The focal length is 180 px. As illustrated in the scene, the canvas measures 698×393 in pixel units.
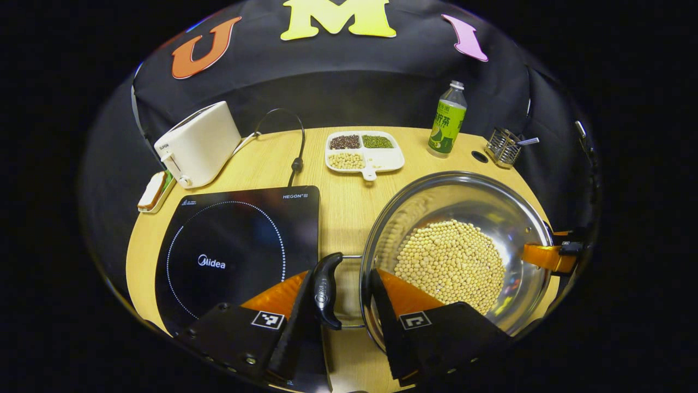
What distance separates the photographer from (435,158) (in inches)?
13.58

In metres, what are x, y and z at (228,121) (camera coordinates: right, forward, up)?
(-0.313, 0.327, 0.232)

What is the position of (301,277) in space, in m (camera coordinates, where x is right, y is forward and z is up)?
(-0.039, 0.125, -0.071)

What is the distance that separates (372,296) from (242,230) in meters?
0.162

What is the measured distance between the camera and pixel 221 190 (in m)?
0.288

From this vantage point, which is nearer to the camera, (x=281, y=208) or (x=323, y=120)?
(x=281, y=208)

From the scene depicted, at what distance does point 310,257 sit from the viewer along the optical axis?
161mm

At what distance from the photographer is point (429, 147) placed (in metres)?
0.353

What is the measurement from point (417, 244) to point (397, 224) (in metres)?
0.047

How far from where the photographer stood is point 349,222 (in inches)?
9.61

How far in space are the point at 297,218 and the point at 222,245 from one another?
0.337 ft

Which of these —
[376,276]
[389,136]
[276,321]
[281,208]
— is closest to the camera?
[276,321]

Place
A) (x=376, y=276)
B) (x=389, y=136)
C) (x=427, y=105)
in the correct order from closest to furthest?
(x=376, y=276), (x=389, y=136), (x=427, y=105)

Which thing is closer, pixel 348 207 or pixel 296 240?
pixel 296 240

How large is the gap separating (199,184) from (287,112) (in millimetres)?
340

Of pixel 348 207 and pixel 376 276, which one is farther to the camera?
pixel 348 207

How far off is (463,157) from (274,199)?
1.384 feet

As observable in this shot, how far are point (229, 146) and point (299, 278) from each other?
0.416 meters

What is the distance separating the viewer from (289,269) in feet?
0.491

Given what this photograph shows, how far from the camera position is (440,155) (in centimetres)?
34.1

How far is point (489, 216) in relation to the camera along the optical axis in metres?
0.197

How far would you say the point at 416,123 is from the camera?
1.706 ft

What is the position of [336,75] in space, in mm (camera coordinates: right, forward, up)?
(-36, 371, 402)
